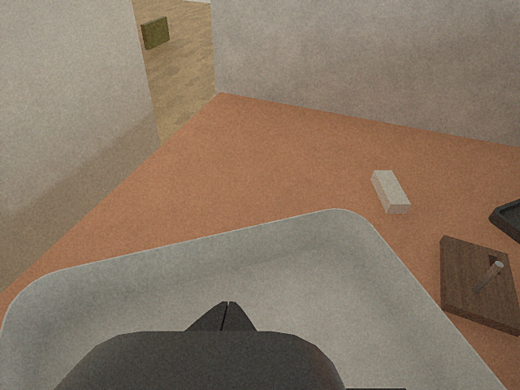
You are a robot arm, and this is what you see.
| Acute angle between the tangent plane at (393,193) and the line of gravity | 90° |
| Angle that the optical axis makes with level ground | 41° |
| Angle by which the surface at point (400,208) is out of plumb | 1° |
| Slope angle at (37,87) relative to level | 90° |
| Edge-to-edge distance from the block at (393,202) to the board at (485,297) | 57 mm |
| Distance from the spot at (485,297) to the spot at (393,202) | 155 mm |
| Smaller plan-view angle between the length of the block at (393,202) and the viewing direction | 4° |
